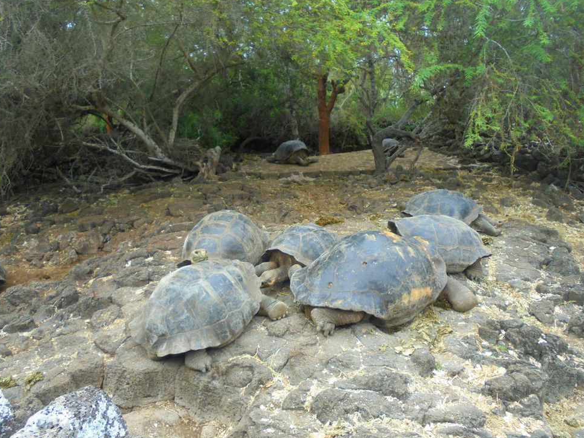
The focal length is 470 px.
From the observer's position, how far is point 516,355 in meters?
3.36

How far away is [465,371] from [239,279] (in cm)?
173

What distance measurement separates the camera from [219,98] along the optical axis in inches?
441

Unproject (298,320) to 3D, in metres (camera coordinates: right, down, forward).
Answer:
(0.05, 0.80, 3.69)

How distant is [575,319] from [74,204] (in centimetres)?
740

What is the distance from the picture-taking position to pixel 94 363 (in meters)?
3.45

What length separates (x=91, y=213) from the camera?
296 inches

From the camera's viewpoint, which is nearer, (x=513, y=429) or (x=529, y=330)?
(x=513, y=429)

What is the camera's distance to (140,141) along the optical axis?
935 cm

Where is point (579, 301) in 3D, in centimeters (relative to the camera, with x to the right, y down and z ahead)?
(253, 73, 416)

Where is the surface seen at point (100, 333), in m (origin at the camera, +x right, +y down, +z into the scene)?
(-1.60, 0.95, 3.90)

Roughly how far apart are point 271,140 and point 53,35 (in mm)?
8380

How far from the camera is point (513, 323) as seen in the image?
143 inches

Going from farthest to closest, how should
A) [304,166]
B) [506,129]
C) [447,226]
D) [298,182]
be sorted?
[304,166] > [298,182] > [506,129] > [447,226]

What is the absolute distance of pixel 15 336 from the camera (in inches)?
159

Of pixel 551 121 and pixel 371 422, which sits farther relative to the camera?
pixel 551 121

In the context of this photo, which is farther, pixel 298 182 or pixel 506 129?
pixel 298 182

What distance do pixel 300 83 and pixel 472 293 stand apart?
929cm

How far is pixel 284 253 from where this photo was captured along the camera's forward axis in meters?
4.39

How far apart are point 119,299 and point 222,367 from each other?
1603mm

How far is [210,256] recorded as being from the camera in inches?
174

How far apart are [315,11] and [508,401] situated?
5.65m

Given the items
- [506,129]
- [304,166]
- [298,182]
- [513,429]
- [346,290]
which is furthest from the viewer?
[304,166]
